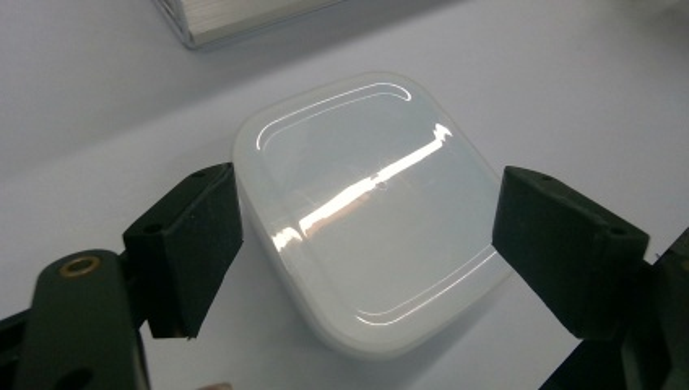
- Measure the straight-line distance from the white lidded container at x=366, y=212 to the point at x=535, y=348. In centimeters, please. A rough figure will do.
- 14 cm.
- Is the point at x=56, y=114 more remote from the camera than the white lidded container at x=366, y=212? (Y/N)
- Y.
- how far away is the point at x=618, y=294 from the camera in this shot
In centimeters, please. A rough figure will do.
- 7 cm.
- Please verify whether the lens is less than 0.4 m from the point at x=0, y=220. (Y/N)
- Y.
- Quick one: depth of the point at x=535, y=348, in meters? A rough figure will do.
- 0.20 m.
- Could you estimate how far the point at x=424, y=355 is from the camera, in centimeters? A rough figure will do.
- 19 cm.
